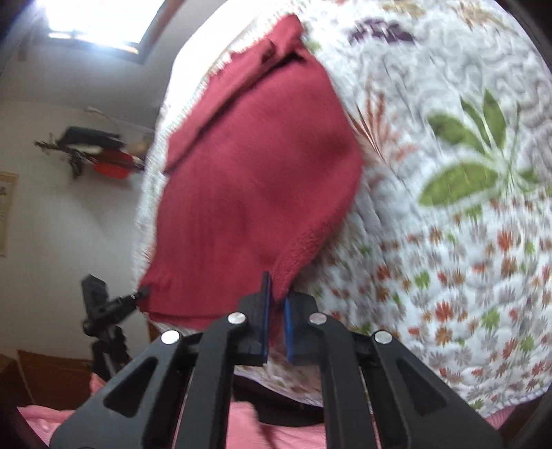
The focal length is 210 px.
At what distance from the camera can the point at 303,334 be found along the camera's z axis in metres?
0.07

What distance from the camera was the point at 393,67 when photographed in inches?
5.39

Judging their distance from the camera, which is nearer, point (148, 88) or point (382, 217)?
point (382, 217)

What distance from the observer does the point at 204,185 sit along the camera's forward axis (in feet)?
1.08

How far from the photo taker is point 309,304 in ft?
0.31

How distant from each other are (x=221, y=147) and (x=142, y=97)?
2510 millimetres

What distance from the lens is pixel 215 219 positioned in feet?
0.97

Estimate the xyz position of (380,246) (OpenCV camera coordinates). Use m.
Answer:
(0.083, 0.016, 0.154)

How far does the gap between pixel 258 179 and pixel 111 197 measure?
2.43m

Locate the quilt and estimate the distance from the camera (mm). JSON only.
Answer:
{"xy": [449, 207], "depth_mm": 116}

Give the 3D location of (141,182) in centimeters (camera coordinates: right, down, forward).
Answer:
(-158.6, -51.6, 209.1)

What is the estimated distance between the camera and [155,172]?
0.67m

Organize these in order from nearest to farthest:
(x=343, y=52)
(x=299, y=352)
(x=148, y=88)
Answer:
(x=299, y=352) < (x=343, y=52) < (x=148, y=88)

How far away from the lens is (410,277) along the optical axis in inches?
5.14

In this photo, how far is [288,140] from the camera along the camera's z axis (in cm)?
21.7

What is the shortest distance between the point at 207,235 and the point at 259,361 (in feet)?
0.85

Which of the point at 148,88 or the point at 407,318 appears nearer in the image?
the point at 407,318

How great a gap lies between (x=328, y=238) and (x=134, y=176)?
101.79 inches
